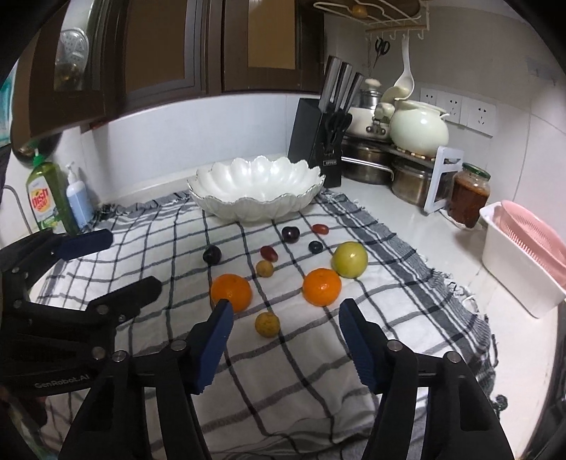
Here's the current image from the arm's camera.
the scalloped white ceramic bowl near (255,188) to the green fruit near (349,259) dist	13.1 inches.
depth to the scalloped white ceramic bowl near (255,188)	20.4 inches.
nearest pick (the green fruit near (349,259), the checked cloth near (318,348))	The checked cloth.
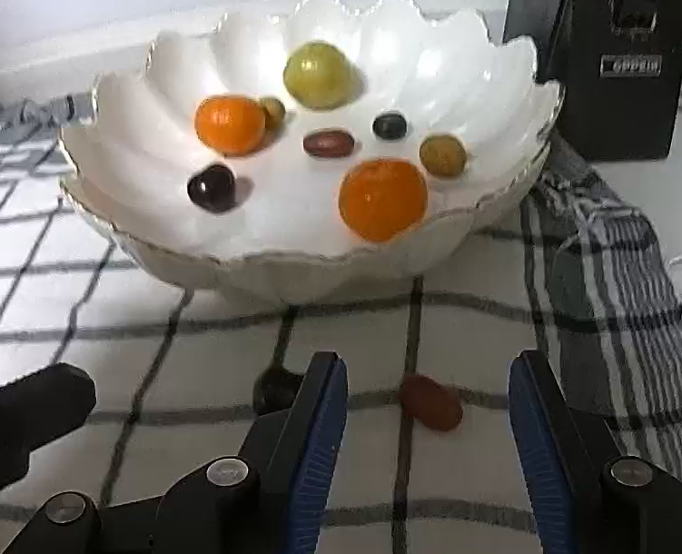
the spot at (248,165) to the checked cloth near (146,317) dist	4.8 inches.
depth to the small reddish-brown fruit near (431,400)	8.6 inches.
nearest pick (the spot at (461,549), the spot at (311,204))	The spot at (461,549).
